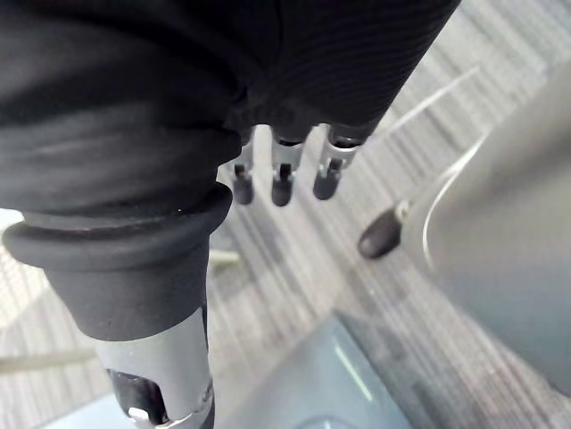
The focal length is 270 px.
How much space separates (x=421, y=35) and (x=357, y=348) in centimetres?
54.9

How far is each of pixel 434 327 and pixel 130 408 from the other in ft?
1.93

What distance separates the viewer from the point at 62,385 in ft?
3.11

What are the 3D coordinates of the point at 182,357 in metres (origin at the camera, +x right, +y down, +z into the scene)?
(-0.025, 0.035, 0.071)

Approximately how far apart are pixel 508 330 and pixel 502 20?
743 millimetres

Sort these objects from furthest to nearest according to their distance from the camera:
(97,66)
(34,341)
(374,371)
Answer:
(34,341) > (374,371) > (97,66)

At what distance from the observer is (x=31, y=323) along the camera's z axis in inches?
40.59

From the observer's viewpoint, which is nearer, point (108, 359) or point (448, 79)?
point (108, 359)

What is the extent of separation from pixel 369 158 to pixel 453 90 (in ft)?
0.76

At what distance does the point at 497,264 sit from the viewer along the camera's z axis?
159mm

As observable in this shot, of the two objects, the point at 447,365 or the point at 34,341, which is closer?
the point at 447,365

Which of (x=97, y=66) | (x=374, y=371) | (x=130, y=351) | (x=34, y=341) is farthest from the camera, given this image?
(x=34, y=341)

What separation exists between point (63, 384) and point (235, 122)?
4.237ft

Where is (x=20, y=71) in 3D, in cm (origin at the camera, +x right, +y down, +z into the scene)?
(-3.4, -2.0, 3.5)

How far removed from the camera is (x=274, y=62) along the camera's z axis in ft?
0.20

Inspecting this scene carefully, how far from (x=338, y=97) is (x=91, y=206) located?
0.07 meters

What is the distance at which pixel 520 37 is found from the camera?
563 millimetres

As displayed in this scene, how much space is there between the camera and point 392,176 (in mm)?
578

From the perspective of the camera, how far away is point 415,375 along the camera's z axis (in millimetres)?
534

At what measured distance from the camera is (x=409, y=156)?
57.3 cm

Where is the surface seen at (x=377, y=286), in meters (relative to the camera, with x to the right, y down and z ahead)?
(0.209, 0.130, 0.568)

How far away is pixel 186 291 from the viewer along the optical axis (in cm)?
6.5

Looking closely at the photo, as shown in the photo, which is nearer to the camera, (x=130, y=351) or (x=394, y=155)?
(x=130, y=351)
